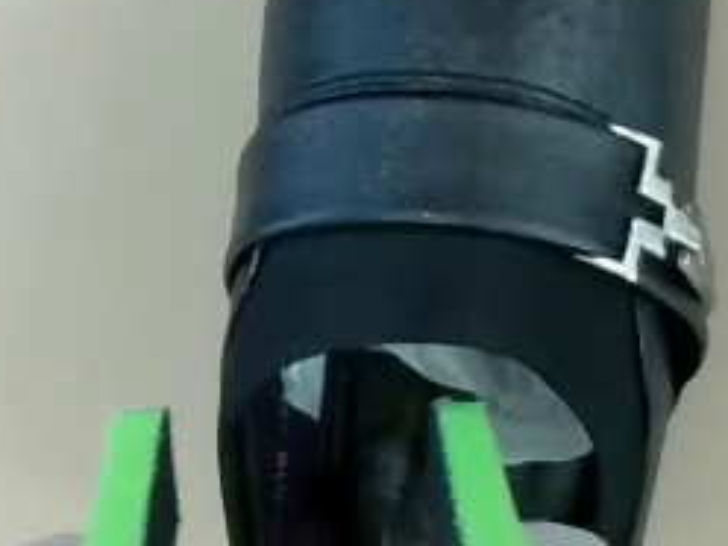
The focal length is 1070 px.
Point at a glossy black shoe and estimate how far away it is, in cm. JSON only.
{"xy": [468, 221], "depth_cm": 15.4}
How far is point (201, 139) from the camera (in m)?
0.257
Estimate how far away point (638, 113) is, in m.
0.167
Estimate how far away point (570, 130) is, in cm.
15.9
